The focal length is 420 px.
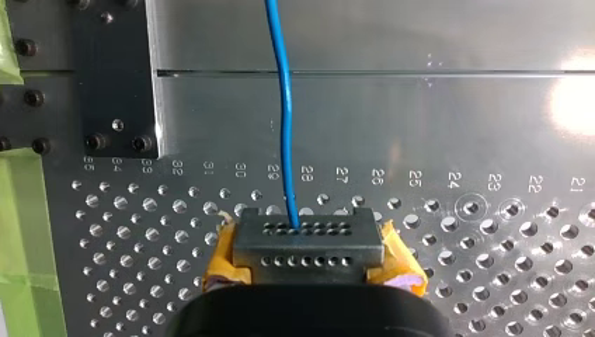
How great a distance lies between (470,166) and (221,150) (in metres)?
0.139

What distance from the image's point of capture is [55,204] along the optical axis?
280 mm

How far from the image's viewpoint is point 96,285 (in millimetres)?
290

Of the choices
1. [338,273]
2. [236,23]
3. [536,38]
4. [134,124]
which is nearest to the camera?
[338,273]

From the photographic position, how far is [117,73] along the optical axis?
0.245 meters

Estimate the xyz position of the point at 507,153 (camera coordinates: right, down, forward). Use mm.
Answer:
(107, -14, 219)

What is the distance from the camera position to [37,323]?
30.7 centimetres

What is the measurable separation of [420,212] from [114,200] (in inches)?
7.43

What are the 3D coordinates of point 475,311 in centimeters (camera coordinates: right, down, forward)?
(10.0, 7.5, 24.3)

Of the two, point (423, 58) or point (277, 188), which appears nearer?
point (423, 58)

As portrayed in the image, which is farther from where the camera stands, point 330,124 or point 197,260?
point 197,260

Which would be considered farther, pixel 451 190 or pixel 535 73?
pixel 451 190

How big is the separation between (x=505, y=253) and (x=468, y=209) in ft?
0.105

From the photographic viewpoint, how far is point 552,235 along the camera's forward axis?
0.225 meters

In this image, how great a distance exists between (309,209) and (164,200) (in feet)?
0.300

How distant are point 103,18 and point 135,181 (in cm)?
9.5

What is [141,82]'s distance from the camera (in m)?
0.243

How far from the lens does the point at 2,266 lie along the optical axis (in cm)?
30.0

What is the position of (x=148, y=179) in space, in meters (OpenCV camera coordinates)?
(-0.094, -0.001, 0.262)

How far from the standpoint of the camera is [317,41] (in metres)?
0.223

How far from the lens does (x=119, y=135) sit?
25.3 cm

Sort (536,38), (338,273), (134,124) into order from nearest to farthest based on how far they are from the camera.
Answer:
(338,273) < (536,38) < (134,124)

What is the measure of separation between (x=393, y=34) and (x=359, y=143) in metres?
0.058
